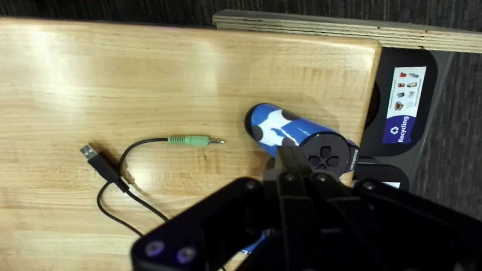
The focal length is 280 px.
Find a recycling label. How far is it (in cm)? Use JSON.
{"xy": [403, 107], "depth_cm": 72.9}
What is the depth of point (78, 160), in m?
0.27
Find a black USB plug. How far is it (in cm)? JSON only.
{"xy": [103, 167], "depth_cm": 25.4}
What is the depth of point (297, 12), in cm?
114.0
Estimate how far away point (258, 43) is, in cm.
22.7
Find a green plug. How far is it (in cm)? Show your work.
Pixel: (190, 140)
Endpoints: (166, 139), (224, 141)
Size in pixels = sqrt((224 - 166)**2 + (141 - 139)**2) = 58 px
Real size ~ 5.2 cm
Depth = focal length * real size / size in pixels = 280 * 5.2 / 58 = 25.1 cm
